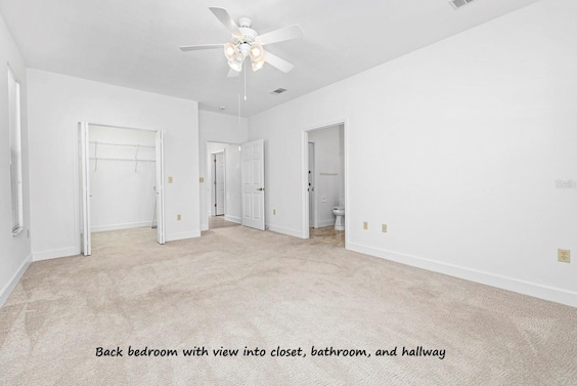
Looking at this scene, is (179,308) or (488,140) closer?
(179,308)

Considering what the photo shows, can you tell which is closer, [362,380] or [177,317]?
[362,380]

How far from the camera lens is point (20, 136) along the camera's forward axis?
3206mm

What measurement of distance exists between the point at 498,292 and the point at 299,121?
12.3 feet

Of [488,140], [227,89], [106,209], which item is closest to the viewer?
[488,140]

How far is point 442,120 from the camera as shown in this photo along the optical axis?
3.23m

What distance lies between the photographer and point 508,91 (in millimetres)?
2755

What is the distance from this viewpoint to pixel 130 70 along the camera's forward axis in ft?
11.9

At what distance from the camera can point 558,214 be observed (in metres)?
2.56

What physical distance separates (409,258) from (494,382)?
81.7 inches

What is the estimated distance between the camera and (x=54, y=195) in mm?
3761

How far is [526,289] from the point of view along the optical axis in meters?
2.71

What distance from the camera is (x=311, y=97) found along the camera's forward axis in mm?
4811

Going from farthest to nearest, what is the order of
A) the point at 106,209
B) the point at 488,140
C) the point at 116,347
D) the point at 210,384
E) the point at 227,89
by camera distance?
1. the point at 106,209
2. the point at 227,89
3. the point at 488,140
4. the point at 116,347
5. the point at 210,384

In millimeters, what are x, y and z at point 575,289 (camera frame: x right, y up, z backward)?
(2436, -814, -2486)

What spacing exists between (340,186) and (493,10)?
4478 mm

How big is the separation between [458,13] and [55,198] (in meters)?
5.48

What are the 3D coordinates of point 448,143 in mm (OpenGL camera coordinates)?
(1826, 571, -3199)

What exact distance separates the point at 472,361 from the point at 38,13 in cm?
444

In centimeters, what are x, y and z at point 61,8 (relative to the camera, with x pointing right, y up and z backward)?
(-208, 169, -230)

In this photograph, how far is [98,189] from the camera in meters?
5.73

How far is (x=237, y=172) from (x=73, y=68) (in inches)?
162

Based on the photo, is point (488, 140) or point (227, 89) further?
point (227, 89)
